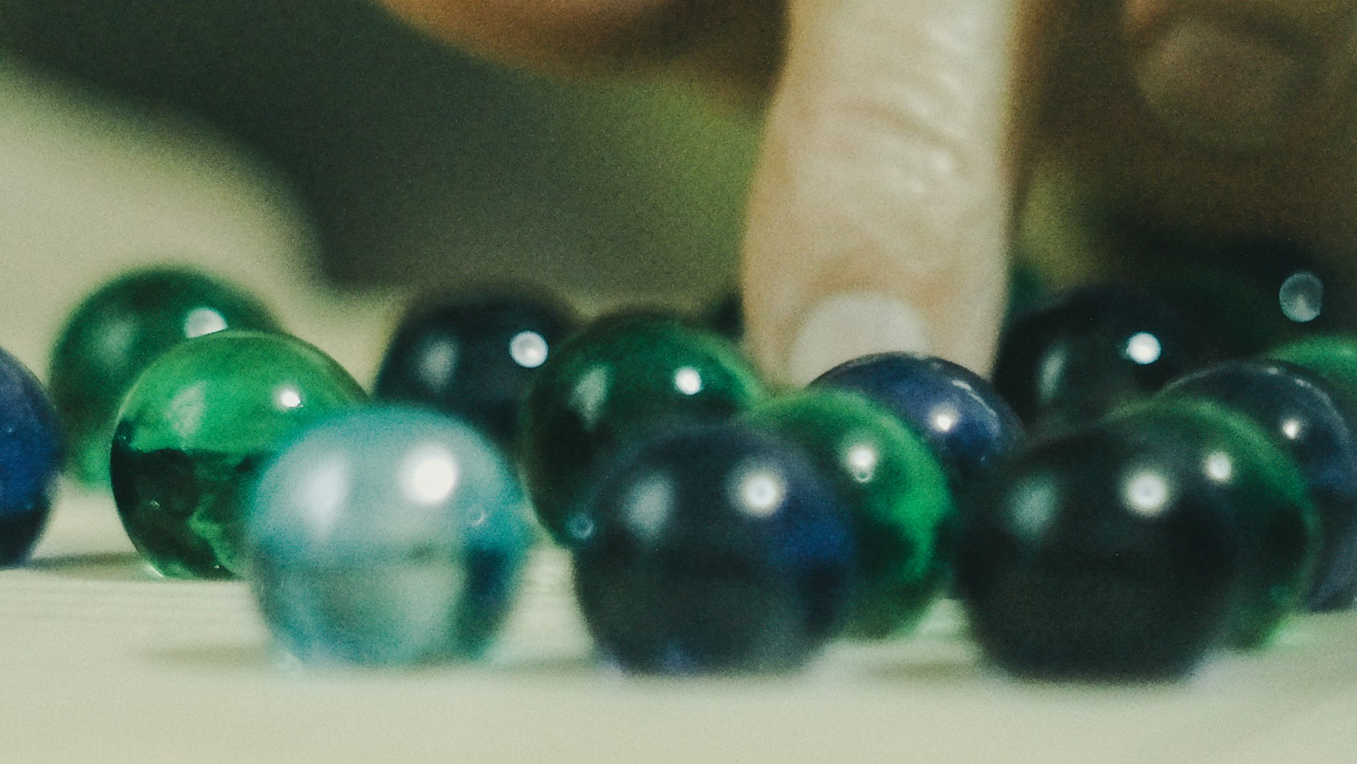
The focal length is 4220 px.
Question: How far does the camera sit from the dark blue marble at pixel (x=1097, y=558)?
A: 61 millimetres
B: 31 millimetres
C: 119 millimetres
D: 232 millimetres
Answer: D

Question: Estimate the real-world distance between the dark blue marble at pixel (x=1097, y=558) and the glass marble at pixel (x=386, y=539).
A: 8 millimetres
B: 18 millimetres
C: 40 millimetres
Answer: C

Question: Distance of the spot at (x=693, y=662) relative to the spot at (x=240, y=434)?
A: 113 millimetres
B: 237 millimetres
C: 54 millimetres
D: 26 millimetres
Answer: C

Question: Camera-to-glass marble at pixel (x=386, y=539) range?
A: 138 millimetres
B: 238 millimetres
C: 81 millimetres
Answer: B

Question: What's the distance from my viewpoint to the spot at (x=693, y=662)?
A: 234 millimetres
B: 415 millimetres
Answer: A

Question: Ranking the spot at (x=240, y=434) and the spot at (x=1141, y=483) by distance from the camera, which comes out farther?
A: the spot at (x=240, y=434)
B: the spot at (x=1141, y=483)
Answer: A

